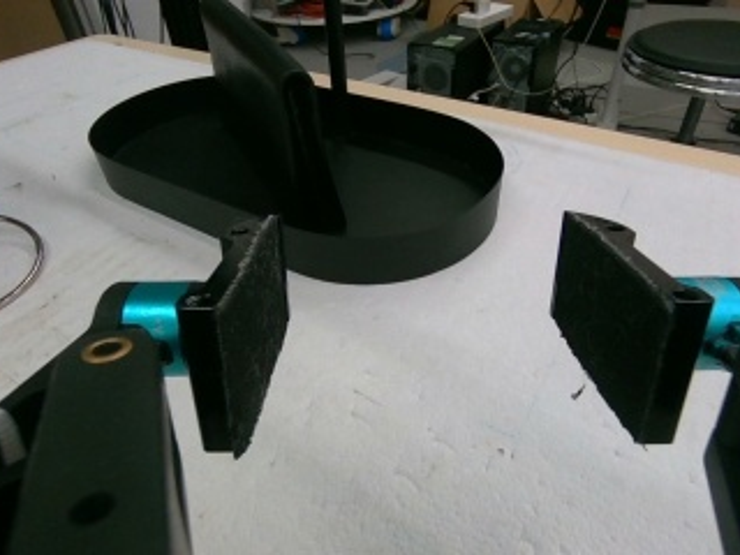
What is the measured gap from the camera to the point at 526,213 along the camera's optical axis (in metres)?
0.296

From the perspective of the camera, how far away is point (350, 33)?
2.818 m

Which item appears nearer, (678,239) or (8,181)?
(678,239)

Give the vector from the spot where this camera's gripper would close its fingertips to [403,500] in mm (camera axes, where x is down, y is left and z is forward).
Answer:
(70, 0, 58)

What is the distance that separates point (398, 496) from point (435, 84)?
1.549 meters

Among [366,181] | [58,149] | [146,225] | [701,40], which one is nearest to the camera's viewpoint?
[146,225]

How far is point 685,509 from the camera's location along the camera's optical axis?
162 mm

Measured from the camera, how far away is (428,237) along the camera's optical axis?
24.2cm

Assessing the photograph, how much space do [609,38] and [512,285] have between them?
2682mm

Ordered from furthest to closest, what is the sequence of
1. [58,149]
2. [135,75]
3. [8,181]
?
[135,75] → [58,149] → [8,181]

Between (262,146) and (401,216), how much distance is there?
0.312ft

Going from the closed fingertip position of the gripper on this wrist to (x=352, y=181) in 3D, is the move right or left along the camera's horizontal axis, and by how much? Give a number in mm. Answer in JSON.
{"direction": "left", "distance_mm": 23}

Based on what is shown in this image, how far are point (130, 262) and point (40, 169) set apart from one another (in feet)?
0.523

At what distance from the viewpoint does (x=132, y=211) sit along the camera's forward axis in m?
0.321

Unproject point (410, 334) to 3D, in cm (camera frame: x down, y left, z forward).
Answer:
(2.6, -1.9, 22.8)

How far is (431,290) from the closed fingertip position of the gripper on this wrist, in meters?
0.139

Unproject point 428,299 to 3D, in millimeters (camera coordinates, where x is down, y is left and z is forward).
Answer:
(11, -29, 245)

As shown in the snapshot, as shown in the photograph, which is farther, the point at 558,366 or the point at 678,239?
the point at 678,239

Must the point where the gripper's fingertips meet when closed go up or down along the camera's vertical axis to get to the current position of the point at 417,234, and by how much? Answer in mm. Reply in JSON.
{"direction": "up", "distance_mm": 27}

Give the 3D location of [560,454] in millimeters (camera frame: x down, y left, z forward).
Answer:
(64, -69, 179)

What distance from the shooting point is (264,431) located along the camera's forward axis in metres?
0.195

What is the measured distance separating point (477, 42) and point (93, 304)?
155.3 centimetres

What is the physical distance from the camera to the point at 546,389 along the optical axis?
0.659 feet

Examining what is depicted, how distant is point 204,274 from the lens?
26.8 cm

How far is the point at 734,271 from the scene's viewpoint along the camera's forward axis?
247mm

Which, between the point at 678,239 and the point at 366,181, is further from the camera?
the point at 366,181

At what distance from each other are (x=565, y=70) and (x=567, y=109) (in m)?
0.389
